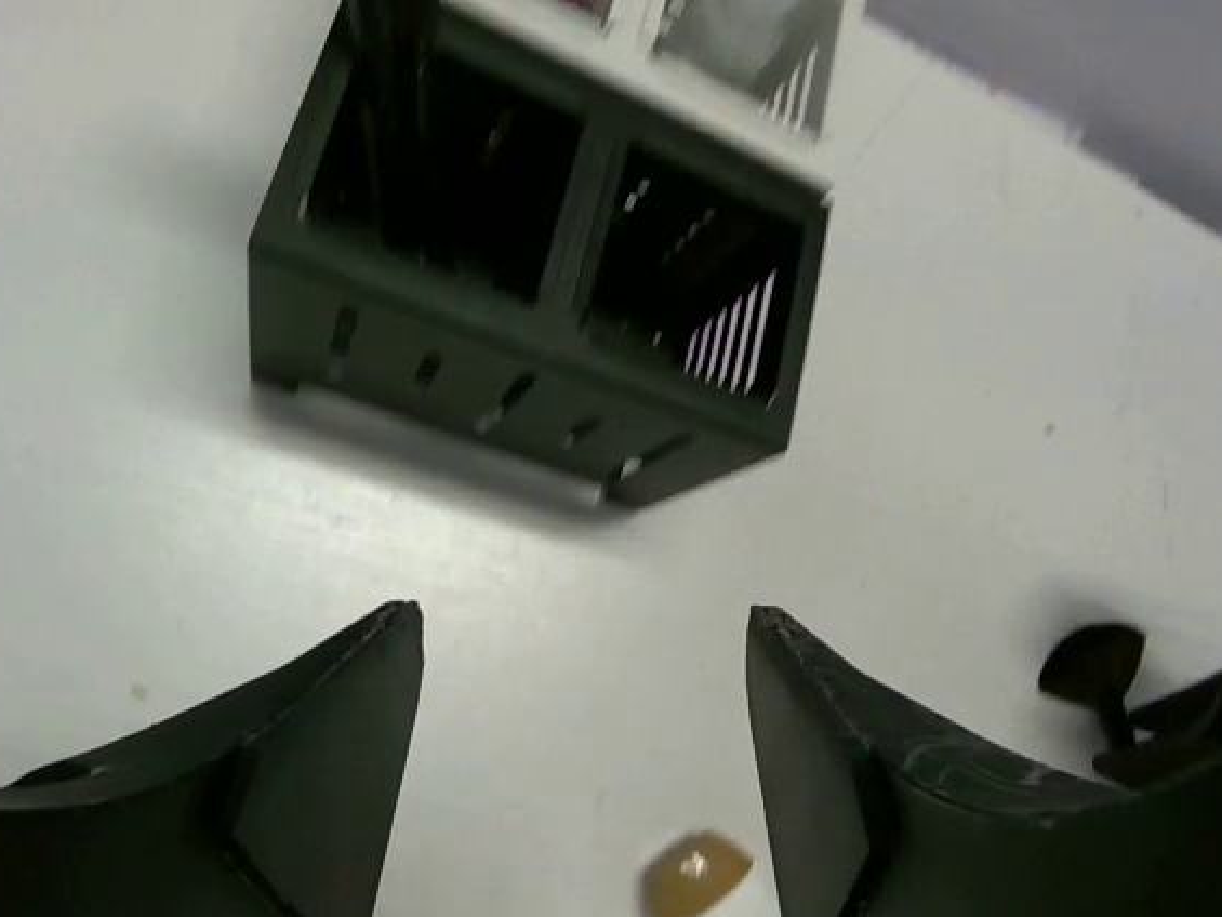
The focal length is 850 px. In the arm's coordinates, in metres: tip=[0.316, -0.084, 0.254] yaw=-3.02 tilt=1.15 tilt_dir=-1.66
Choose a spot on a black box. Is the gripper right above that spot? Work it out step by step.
Black box: at (548, 308)
Going straight down, the gripper lands at: (365, 674)
Gap right in the image ≈ 0.029 m
Gap up in the image ≈ 0.113 m
Image right, in the arm's axes = (cos(yaw), sin(yaw)) = (cos(-3.02), sin(-3.02)) = (-0.993, -0.121)
Image up, in the arm's axes = (-sin(yaw), cos(yaw)) = (0.121, -0.993)
Move = gap right × image right + gap up × image up = 0.029 × (-0.993, -0.121) + 0.113 × (0.121, -0.993) = (-0.015, -0.116) m
Target = tip + move = (0.316, -0.084) + (-0.015, -0.116) = (0.301, -0.200) m
Distance to move = √((-0.015)² + (-0.116)²) = 0.117 m
Lined up (within 0.02 m)? 0.117 ≥ 0.02, so no
